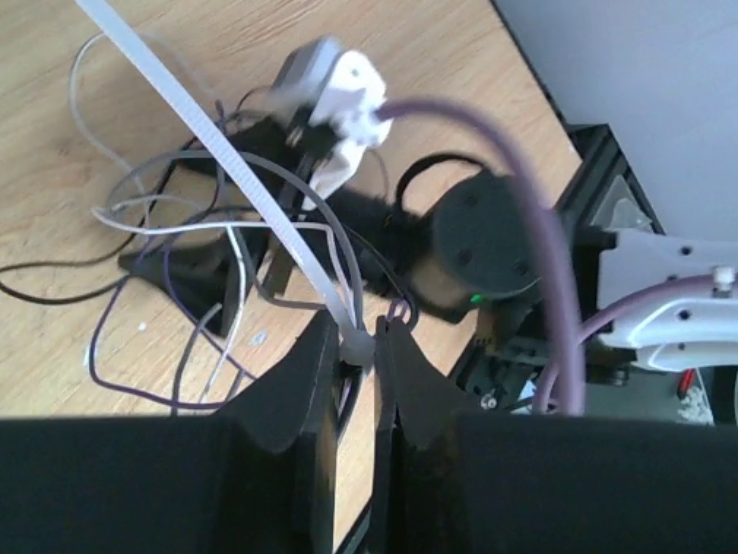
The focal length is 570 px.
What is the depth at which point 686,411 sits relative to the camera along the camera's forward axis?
802 millimetres

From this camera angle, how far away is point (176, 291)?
34.4 cm

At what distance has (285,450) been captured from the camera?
0.058m

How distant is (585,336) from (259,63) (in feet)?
1.028

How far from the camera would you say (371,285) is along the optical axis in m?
0.328

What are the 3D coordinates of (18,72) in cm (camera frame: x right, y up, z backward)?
(-21.6, 12.6, -34.1)

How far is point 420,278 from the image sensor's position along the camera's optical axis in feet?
0.936

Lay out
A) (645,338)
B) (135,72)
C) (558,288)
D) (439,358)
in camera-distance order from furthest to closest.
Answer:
(439,358) > (135,72) > (645,338) > (558,288)

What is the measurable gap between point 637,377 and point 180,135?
0.631 m

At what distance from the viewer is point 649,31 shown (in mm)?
617

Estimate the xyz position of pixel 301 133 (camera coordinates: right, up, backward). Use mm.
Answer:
(-31, 66, -262)

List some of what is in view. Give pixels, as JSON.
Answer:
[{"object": "white zip tie", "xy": [181, 95]}]

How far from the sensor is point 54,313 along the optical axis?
34.7 cm

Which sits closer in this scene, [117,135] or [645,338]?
[645,338]

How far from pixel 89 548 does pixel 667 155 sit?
2.666ft

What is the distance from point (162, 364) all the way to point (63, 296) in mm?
78

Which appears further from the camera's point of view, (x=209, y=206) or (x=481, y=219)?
(x=209, y=206)

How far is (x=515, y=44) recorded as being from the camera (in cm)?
66.9
